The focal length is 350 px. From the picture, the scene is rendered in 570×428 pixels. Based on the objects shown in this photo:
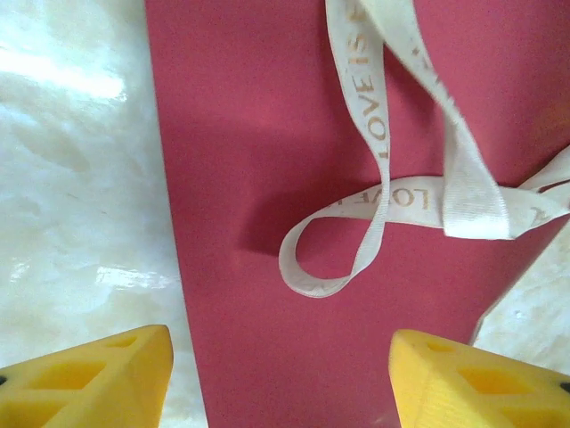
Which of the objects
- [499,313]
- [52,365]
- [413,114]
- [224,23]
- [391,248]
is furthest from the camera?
[499,313]

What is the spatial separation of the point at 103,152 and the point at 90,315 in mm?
88

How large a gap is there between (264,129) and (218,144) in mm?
20

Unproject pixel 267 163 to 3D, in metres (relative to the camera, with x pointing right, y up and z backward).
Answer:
(-0.005, 0.023, -0.153)

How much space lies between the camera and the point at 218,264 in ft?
0.539

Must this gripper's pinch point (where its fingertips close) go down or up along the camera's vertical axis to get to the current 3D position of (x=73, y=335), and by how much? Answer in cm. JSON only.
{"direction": "down", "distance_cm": 2.9}

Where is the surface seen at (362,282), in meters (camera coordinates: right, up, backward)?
(0.045, -0.035, -0.187)

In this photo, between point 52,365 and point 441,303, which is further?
point 441,303

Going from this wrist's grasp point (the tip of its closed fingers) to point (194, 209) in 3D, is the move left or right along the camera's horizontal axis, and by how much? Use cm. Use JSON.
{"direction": "left", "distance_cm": 3.8}

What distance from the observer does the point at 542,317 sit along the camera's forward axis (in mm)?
318

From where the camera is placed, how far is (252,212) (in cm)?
15.9

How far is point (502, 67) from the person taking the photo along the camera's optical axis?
0.503 ft

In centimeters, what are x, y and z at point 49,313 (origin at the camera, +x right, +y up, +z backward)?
(-11.6, -4.9, -17.5)

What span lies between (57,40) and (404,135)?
0.147m

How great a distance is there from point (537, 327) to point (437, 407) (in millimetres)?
335

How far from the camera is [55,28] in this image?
0.133 meters

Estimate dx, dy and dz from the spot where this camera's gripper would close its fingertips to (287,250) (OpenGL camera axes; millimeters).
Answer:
(3, 19, -67)

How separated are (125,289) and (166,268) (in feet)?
0.077

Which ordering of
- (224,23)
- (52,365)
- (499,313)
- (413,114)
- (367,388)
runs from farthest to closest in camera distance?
1. (499,313)
2. (367,388)
3. (413,114)
4. (224,23)
5. (52,365)

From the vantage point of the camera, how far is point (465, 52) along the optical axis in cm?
14.7

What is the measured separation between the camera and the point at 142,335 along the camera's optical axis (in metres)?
0.083

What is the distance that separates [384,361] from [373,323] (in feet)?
0.114

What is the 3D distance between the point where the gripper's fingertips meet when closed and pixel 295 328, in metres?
0.100

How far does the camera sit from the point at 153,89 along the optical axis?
0.151 metres

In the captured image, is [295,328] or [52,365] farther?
[295,328]

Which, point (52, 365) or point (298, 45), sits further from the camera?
point (298, 45)

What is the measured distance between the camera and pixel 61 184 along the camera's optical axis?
15.4 cm
